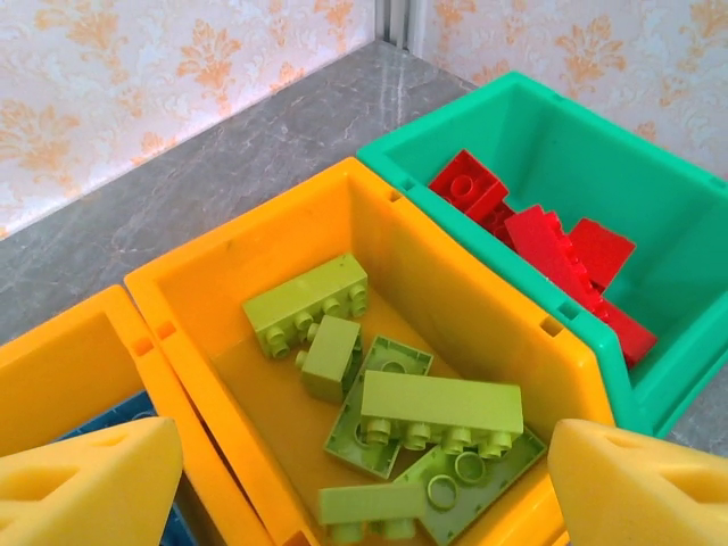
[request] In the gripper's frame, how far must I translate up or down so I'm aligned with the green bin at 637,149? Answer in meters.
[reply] 0.031 meters up
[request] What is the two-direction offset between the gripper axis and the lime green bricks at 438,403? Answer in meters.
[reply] 0.030 meters right, 0.052 meters down
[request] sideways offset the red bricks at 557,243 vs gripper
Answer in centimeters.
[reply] 9.0 centimeters right
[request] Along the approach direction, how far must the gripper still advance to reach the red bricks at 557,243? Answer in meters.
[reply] about 0.125 meters
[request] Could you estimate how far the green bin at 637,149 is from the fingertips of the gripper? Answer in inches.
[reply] about 8.3 inches
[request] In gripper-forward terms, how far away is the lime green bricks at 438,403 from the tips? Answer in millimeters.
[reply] about 69 millimeters
